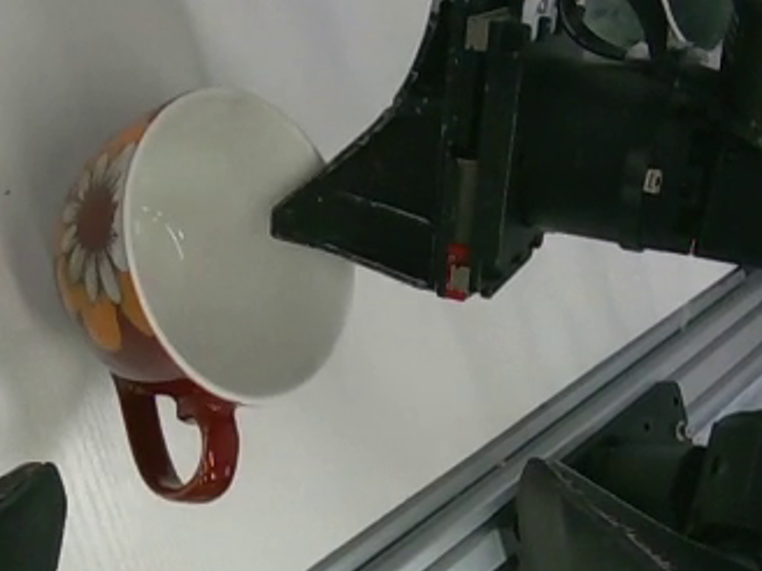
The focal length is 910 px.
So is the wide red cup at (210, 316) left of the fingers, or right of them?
left
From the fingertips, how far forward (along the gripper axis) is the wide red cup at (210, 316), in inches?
6.3
